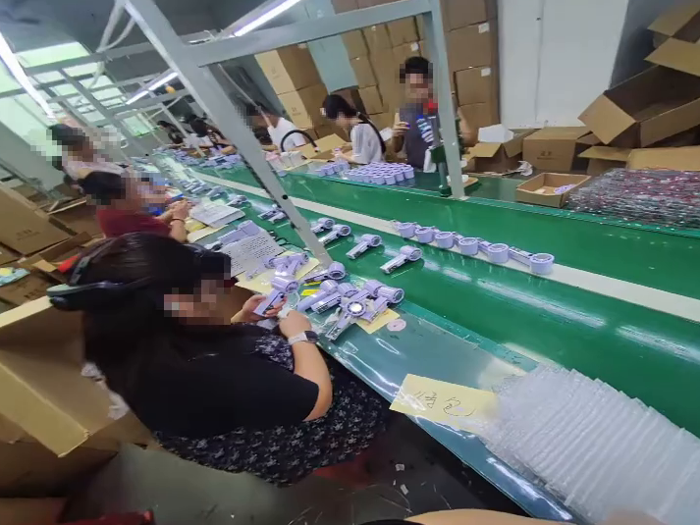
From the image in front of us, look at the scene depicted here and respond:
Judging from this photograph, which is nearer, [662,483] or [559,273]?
[662,483]

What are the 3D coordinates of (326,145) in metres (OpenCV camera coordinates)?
(-0.173, -1.372, 3.098)

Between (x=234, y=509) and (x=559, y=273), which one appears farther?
(x=234, y=509)

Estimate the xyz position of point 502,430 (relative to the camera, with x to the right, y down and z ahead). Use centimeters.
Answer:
(25.8, 38.1, 44.4)

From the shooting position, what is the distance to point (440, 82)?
110.0 centimetres

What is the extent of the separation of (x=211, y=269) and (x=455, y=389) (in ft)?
1.999

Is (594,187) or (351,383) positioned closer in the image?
(351,383)

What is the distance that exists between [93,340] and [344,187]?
2108 millimetres

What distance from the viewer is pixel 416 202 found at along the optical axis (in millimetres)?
1656

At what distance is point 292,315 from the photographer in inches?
33.89

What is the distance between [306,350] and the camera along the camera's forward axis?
0.758 meters

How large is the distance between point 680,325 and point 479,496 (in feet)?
3.310

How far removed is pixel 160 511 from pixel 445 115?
7.769ft

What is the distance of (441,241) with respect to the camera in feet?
3.503

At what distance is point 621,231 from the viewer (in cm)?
100.2

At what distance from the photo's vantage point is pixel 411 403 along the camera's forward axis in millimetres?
588

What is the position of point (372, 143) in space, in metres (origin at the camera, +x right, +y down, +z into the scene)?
(0.186, -1.113, 2.405)

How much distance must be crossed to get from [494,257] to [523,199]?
20.08 inches

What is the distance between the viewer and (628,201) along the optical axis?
0.904 meters

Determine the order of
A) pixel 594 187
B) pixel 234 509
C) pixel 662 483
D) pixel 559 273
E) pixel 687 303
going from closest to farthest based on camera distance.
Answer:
pixel 662 483, pixel 687 303, pixel 559 273, pixel 594 187, pixel 234 509

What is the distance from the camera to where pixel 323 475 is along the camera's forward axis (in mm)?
1072

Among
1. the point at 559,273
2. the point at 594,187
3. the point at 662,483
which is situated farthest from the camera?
the point at 594,187

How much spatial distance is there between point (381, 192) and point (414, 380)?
1.714m
